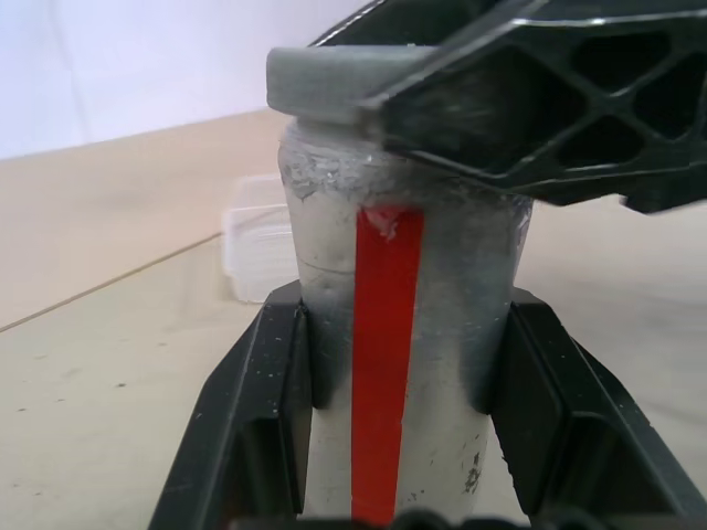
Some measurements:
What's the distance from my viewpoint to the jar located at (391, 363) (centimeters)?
7.1
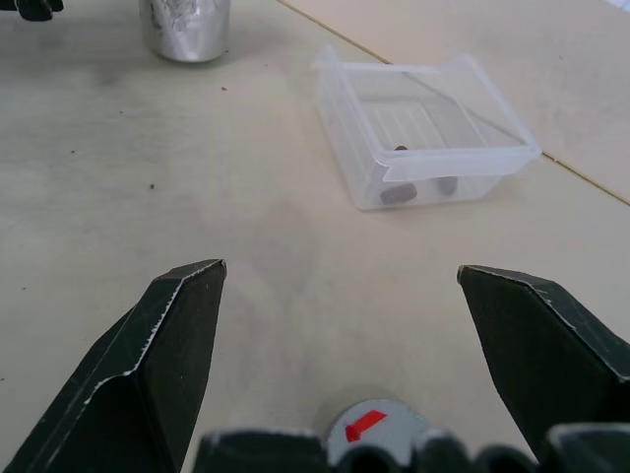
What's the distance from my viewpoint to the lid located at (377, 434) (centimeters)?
15.0
